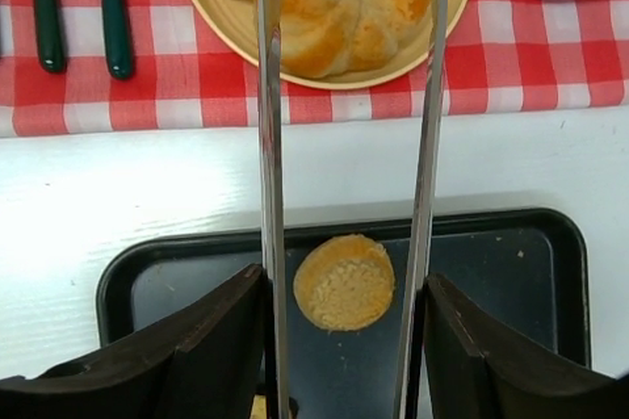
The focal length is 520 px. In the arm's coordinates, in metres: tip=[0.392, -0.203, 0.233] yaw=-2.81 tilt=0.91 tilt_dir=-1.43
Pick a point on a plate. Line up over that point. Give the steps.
Plate: pixel (225, 12)
Spot straight below the gripper: (285, 246)
Offset right in the image ≈ -0.039 m
Offset up in the image ≈ 0.150 m
Image right, in the arm's axes = (cos(yaw), sin(yaw)) = (cos(-2.81), sin(-2.81)) = (-0.946, -0.326)
Image up, in the arm's axes = (-sin(yaw), cos(yaw)) = (0.326, -0.946)
Move = offset right × image right + offset up × image up = -0.039 × (-0.946, -0.326) + 0.150 × (0.326, -0.946) = (0.086, -0.129) m
New position = tip + move = (0.392, -0.203) + (0.086, -0.129) = (0.478, -0.332) m
Distance to move = √(0.086² + (-0.129)²) = 0.155 m
Lined up before the move (within 0.02 m)? 0.155 ≥ 0.02, so no
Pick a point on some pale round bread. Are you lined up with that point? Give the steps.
Pale round bread: pixel (344, 281)
Spot straight below the gripper: (285, 246)
Offset right in the image ≈ 0.036 m
Offset up in the image ≈ -0.022 m
Image right, in the arm's axes = (cos(yaw), sin(yaw)) = (cos(-2.81), sin(-2.81)) = (-0.946, -0.326)
Image up, in the arm's axes = (-sin(yaw), cos(yaw)) = (0.326, -0.946)
Move = offset right × image right + offset up × image up = 0.036 × (-0.946, -0.326) + (-0.022) × (0.326, -0.946) = (-0.041, 0.009) m
New position = tip + move = (0.392, -0.203) + (-0.041, 0.009) = (0.351, -0.194) m
Distance to move = √((-0.041)² + 0.009²) = 0.042 m
Lined up (within 0.02 m)? 0.042 ≥ 0.02, so no
